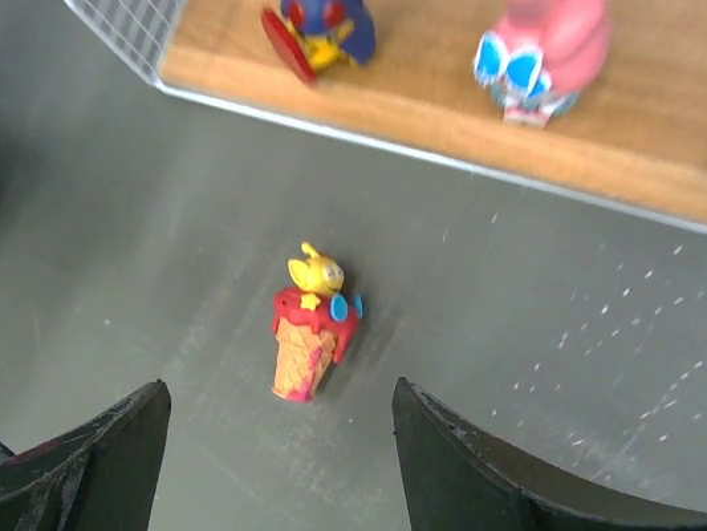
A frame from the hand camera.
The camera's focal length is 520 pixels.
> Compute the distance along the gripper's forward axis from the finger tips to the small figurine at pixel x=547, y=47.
11.0 cm
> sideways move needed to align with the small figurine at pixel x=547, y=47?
9.3 cm to the right
